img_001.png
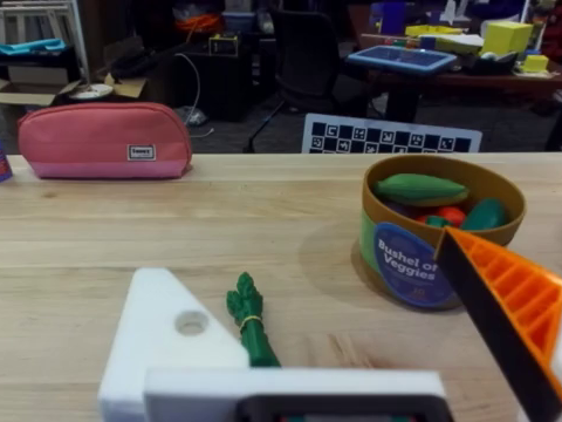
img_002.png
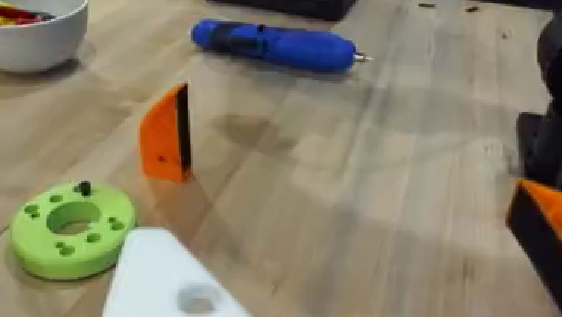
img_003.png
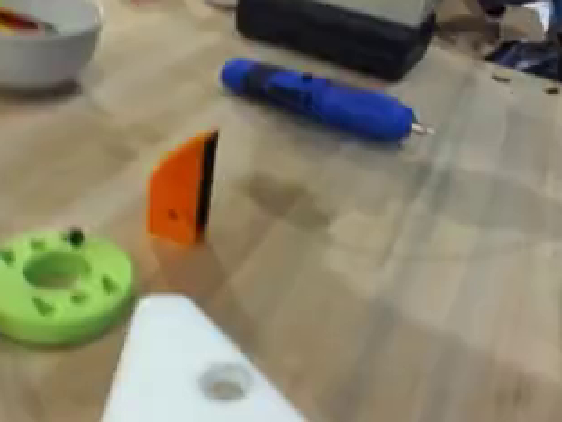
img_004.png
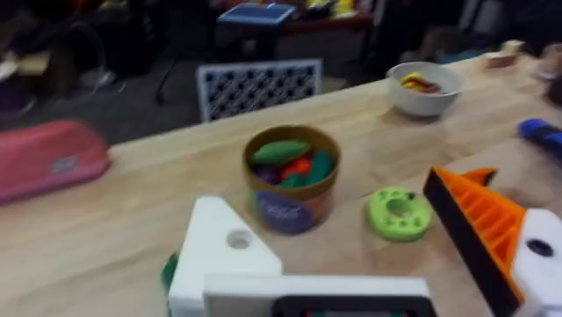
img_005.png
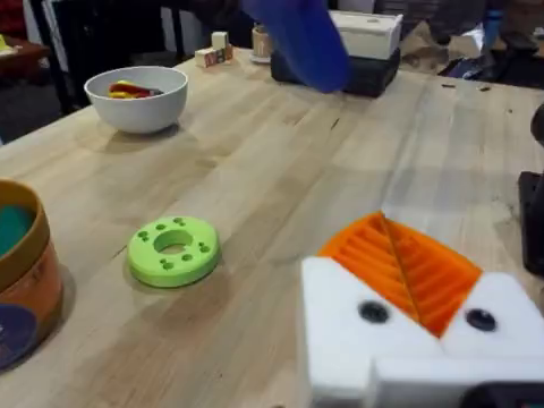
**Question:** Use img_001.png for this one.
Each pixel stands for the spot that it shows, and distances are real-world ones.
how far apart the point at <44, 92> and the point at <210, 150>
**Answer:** 1.39 metres.

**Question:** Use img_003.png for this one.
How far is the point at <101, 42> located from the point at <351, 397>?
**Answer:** 0.56 metres.

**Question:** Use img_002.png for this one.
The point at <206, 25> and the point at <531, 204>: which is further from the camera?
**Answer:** The point at <206, 25>.

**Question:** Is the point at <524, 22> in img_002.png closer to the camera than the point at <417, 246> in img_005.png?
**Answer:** No.

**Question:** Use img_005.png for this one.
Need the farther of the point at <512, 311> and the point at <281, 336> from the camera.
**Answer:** The point at <281, 336>.

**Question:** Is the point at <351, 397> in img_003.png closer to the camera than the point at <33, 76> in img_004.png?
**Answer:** Yes.

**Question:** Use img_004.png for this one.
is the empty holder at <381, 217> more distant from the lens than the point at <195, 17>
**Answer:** No.

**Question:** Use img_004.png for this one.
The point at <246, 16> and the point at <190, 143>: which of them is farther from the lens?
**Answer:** The point at <246, 16>.

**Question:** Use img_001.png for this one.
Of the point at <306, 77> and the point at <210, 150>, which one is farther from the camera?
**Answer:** The point at <210, 150>.

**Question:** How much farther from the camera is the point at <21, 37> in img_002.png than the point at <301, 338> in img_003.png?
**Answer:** 0.14 metres.

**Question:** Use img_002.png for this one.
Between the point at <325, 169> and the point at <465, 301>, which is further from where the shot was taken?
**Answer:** The point at <325, 169>.

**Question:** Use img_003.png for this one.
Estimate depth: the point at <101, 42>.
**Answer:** 0.77 metres.

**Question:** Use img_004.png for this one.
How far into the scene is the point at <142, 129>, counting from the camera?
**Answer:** 2.39 metres.

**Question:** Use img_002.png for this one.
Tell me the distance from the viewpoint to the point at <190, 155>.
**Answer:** 0.47 metres.

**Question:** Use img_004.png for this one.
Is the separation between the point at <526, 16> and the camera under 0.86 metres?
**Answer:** No.

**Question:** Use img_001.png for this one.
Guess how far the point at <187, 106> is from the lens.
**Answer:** 3.44 metres.

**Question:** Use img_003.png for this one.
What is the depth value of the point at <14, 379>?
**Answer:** 0.35 metres.

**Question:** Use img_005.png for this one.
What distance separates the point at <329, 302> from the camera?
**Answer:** 0.12 metres.

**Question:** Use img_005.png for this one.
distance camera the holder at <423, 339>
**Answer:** 0.10 metres.

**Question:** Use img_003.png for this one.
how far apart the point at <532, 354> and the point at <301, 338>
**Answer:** 0.16 metres.

